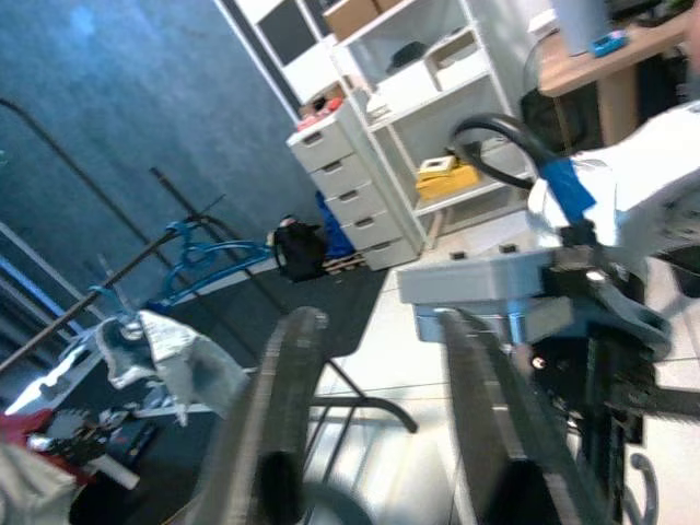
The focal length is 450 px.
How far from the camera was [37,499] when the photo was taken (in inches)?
37.26

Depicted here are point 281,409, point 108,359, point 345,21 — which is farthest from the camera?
point 345,21

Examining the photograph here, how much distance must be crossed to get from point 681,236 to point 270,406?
0.780ft

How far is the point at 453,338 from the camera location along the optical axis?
94 mm

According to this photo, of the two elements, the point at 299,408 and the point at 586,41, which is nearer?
the point at 299,408

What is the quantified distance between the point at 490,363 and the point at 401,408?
1.124 meters

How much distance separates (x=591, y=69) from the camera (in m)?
0.942

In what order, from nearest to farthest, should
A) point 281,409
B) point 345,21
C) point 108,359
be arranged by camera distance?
point 281,409, point 108,359, point 345,21

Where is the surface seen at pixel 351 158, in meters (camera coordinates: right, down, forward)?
(-0.003, -0.366, 1.609)

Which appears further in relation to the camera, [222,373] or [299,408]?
[222,373]

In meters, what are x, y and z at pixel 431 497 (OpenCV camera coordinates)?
(0.178, 0.537, 0.982)

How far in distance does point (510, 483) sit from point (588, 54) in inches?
46.95

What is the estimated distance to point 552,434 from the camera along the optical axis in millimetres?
68

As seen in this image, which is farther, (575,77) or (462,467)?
(575,77)

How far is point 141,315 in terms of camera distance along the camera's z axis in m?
0.886

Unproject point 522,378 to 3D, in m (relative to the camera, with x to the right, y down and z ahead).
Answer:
(0.030, 0.021, 0.077)

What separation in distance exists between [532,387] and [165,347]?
2.881 ft

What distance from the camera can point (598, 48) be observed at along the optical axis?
0.961 metres

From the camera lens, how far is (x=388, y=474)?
107.2 cm

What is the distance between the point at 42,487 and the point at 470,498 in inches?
47.99

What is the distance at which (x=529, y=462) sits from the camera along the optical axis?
0.209 feet

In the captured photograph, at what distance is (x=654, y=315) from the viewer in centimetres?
20.5
